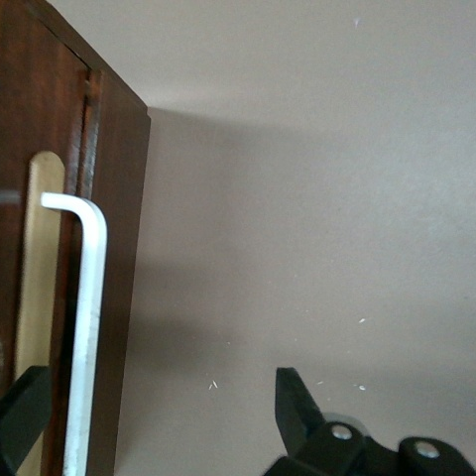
- Is the drawer near (44,297) less than 4 centimeters from where the fingers end?
= no
- Does the handle bar near (86,327) lie on the left-hand or right-hand side of the gripper?
= left
- What's the approach-axis offset to the handle bar near (86,327) from the fingertips, in centimetres? Leave out the unit.
= 2.4
